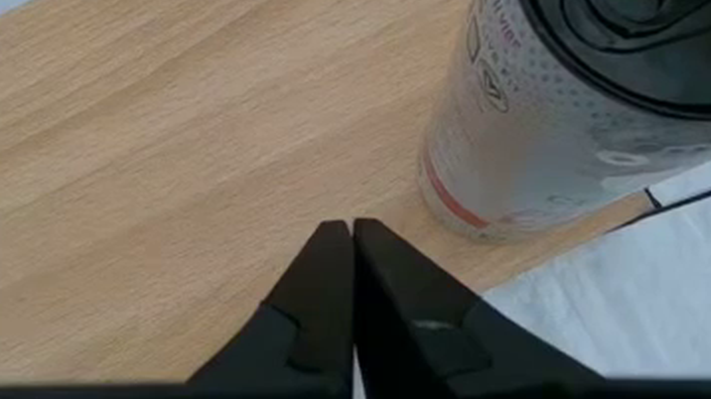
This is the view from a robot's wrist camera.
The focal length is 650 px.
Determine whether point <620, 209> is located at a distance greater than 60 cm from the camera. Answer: no
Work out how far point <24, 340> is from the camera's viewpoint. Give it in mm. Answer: Looks like 244 mm.
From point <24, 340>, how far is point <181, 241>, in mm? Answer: Roughly 73 mm in a straight line.
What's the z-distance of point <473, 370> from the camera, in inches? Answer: Roughly 2.5 in from the viewpoint.
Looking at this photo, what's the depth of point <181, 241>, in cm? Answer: I'd estimate 25.0 cm.
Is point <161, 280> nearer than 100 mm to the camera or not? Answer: no
